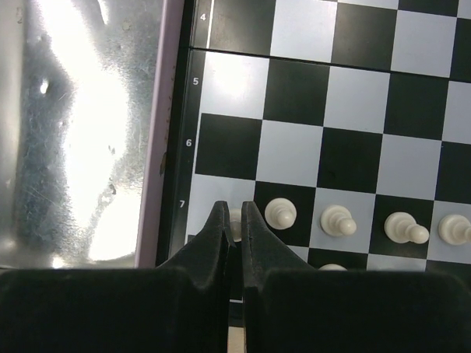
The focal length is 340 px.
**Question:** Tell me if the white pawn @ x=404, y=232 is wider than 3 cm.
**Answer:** Nope

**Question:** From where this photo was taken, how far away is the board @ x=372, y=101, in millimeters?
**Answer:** I'd estimate 174 mm.

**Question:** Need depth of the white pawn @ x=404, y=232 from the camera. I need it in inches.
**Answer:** The white pawn @ x=404, y=232 sits about 6.7 in away.

